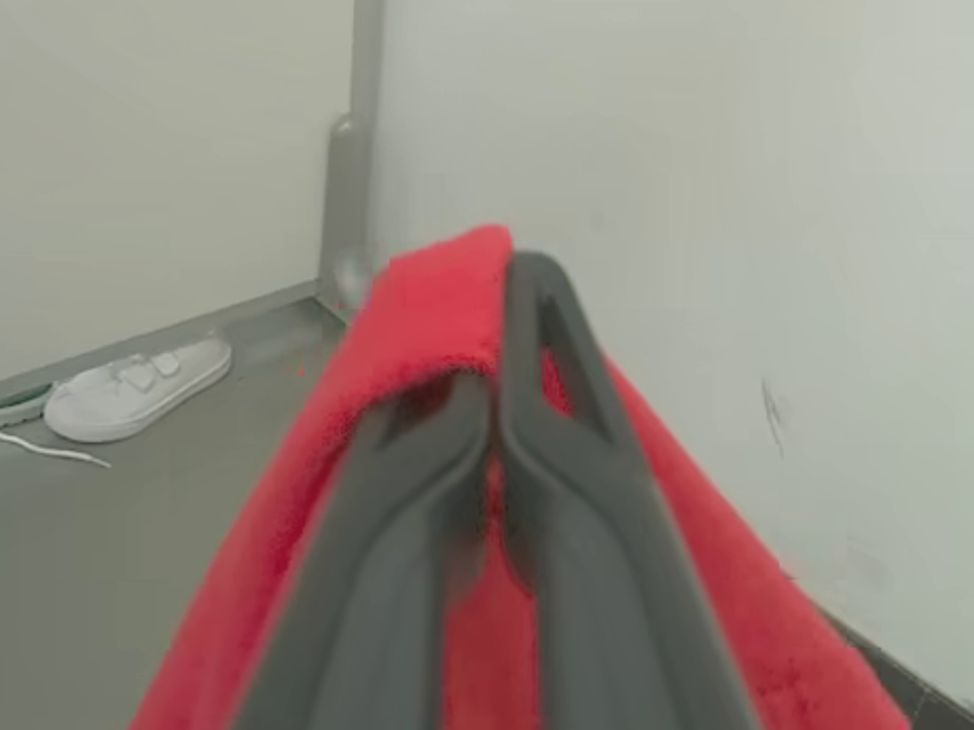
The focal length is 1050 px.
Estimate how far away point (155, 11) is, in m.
0.78
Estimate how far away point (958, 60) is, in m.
0.57
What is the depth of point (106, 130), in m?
0.79
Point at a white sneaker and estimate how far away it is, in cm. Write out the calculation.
Pixel: (115, 398)
Edges: (49, 424), (228, 360)
Span in pixels = sqrt((228 - 49)**2 + (424 - 360)**2) = 190 px
Real span ~ 16.8 cm
Depth = focal length * real span / span in pixels = 1050 * 16.8 / 190 = 92.8 cm
